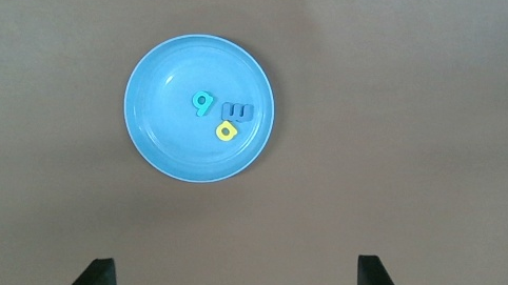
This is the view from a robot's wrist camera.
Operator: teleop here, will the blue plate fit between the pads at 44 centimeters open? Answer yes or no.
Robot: yes
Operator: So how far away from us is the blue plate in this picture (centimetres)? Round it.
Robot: 56 centimeters
